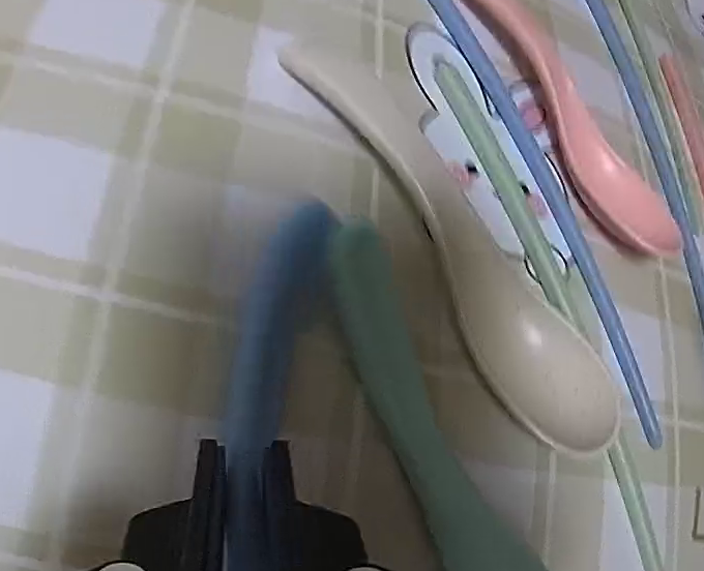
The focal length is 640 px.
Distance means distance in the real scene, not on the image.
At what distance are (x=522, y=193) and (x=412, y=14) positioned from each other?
79mm

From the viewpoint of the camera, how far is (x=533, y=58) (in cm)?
22.2

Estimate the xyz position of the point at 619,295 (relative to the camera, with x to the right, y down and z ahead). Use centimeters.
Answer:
(9.8, 0.3, 21.8)

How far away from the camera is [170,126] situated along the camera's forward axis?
0.163 meters

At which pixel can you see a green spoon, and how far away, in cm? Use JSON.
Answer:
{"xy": [411, 434], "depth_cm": 15.7}

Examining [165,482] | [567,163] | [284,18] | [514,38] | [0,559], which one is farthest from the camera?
[514,38]

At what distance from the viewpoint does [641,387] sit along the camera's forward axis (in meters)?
0.205

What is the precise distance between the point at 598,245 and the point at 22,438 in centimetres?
19.6

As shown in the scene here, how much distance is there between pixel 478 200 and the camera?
20.2 centimetres

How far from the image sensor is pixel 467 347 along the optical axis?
179 millimetres

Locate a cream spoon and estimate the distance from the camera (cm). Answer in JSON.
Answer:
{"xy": [463, 248], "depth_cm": 17.2}

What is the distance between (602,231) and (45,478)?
0.200 metres

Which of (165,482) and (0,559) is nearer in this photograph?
(0,559)

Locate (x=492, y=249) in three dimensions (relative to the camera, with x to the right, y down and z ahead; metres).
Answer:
(0.039, -0.010, 0.174)

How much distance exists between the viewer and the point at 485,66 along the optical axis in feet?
0.735

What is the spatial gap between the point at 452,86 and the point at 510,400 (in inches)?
4.42

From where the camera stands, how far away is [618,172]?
22.4cm

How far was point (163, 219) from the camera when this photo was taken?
15.3 centimetres

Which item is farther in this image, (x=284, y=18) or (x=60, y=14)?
(x=284, y=18)

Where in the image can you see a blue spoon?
(261, 434)
